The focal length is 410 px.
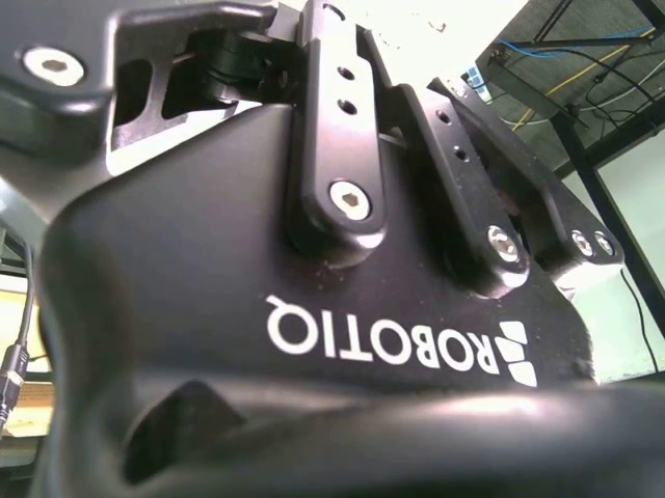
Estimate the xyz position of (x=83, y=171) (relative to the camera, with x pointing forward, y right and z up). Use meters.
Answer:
(0.076, -0.046, 0.014)

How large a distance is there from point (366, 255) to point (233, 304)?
0.98 inches

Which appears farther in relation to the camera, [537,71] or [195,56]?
[537,71]

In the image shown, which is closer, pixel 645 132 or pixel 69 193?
pixel 69 193

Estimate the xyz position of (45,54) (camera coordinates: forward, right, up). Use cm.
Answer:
(6.7, -4.7, 3.2)

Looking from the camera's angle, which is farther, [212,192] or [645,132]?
[645,132]

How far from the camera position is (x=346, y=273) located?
0.241ft

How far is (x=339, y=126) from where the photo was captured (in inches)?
3.47

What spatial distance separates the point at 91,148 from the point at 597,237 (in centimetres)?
12.5

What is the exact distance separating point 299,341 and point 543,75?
133.7cm

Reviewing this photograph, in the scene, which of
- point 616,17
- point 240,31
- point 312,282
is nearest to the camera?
point 312,282

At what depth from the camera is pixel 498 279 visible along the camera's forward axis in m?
0.08

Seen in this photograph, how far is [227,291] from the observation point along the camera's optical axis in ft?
0.20

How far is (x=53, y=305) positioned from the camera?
0.06 metres

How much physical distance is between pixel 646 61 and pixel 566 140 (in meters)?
0.27

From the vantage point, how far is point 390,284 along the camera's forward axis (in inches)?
3.01

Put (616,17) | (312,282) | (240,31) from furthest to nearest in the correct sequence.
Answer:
(616,17) → (240,31) → (312,282)

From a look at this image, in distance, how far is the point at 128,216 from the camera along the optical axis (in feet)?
0.21

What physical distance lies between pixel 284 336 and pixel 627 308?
1.56m

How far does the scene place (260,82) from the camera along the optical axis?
0.13 m

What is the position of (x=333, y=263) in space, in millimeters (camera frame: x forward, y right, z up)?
(72, 1, -3)

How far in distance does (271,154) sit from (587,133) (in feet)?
4.94

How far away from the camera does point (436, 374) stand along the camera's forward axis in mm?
69
